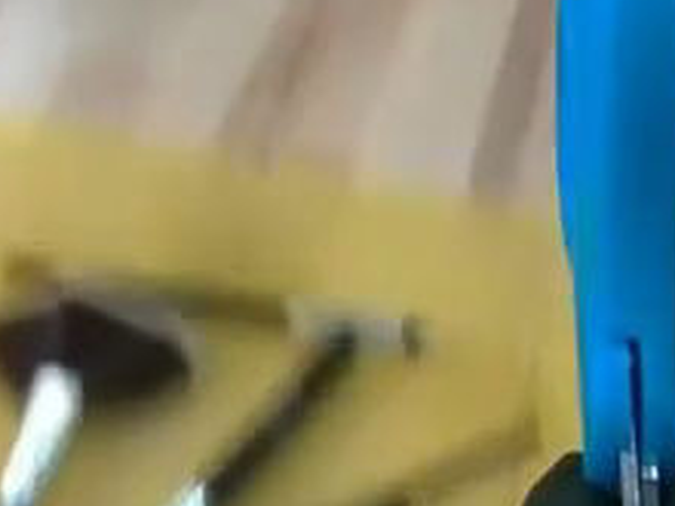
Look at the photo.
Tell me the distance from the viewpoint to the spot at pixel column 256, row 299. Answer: Maybe 0.365 m.
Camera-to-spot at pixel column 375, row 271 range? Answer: 0.369 m, roughly.
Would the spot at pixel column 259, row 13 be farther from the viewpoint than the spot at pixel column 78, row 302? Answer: yes
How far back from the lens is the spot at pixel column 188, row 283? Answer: About 0.371 m from the camera.
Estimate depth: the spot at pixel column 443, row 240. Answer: About 0.376 m from the camera.
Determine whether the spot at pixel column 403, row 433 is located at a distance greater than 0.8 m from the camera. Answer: no
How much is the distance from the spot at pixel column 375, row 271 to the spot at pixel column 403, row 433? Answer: Around 0.067 m.
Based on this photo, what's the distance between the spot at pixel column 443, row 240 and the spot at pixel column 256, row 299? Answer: About 0.072 m apart.
